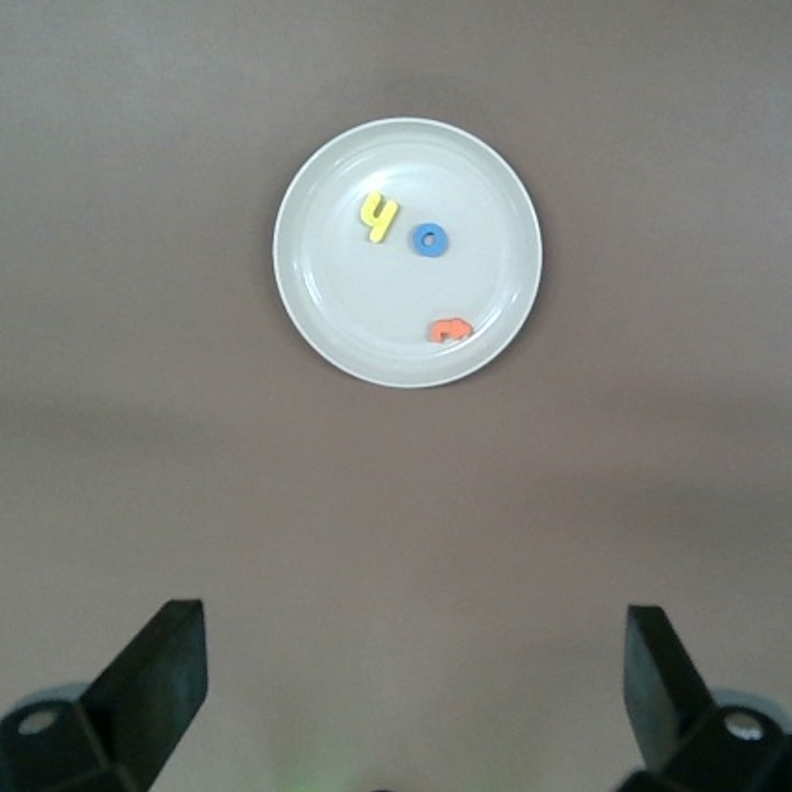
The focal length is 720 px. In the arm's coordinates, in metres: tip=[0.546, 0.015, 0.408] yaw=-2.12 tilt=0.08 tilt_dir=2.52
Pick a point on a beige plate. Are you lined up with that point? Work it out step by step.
Beige plate: at (358, 309)
Spot straight below the gripper: (453, 335)
Offset right in the picture ≈ -0.074 m
Offset up in the picture ≈ 0.021 m
Picture right, in the arm's axes = (cos(yaw), sin(yaw)) = (cos(-2.12), sin(-2.12)) = (-0.522, -0.853)
Picture up, in the arm's axes = (-sin(yaw), cos(yaw)) = (0.853, -0.522)
Move = offset right * picture right + offset up * picture up = -0.074 * (-0.522, -0.853) + 0.021 * (0.853, -0.522) = (0.057, 0.052) m
New position = tip + move = (0.546, 0.015) + (0.057, 0.052) = (0.603, 0.067) m
Length of the move = sqrt(0.057^2 + 0.052^2) = 0.077 m
Lined up (within 0.02 m)? 0.077 >= 0.02, so no
